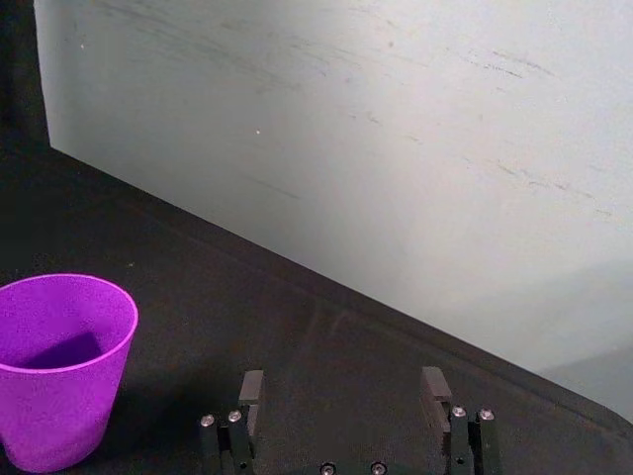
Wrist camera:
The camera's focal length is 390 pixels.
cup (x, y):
(58, 372)
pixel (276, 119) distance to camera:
692mm
